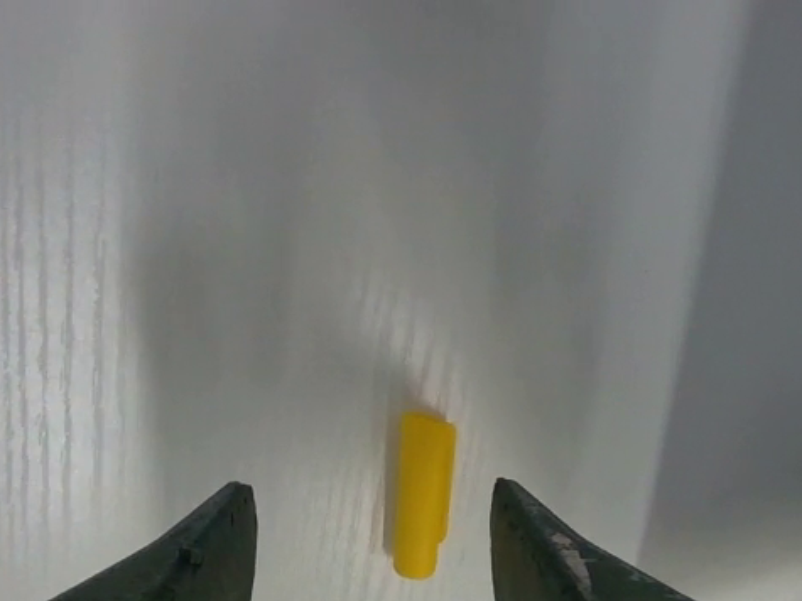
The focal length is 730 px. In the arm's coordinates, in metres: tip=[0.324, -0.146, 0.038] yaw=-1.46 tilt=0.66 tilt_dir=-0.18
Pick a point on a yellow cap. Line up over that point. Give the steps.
Yellow cap: pixel (429, 434)
Going straight down, the gripper lands at: (345, 456)
Error right in the picture ≈ 0.020 m
Error up in the picture ≈ 0.005 m
Picture right, in the arm's axes = (cos(yaw), sin(yaw)) = (cos(-1.46), sin(-1.46)) = (0.111, -0.994)
Picture up, in the arm's axes = (-sin(yaw), cos(yaw)) = (0.994, 0.111)
Move = error right × picture right + error up × picture up = 0.020 × (0.111, -0.994) + 0.005 × (0.994, 0.111) = (0.007, -0.019) m
Target = tip + move = (0.324, -0.146) + (0.007, -0.019) = (0.331, -0.165) m
Distance to move = √(0.007² + (-0.019)²) = 0.02025 m
Lined up before moving (within 0.02 m)? 0.02025 ≥ 0.02, so no
